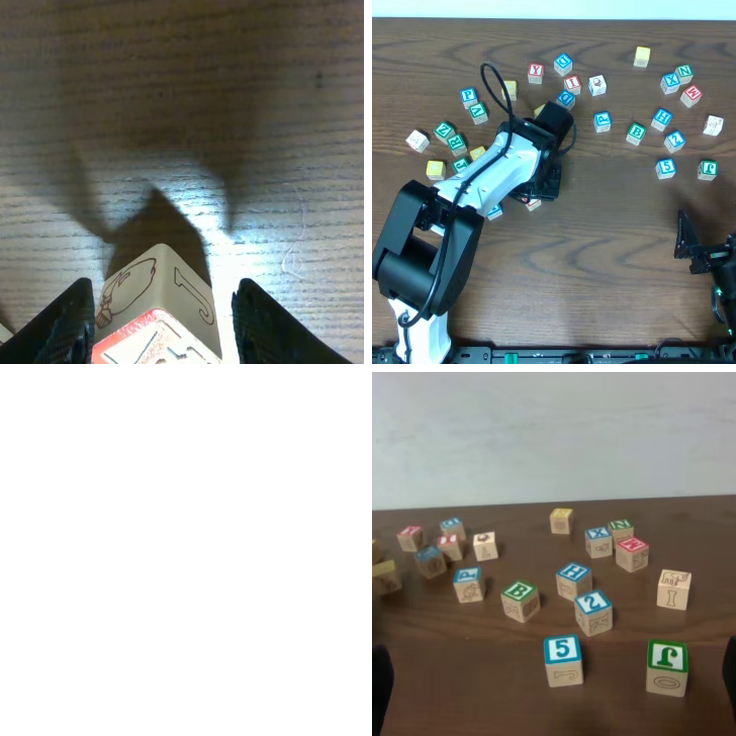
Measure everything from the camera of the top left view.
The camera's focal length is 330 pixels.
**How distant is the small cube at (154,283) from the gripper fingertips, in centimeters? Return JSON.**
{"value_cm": 0.5}

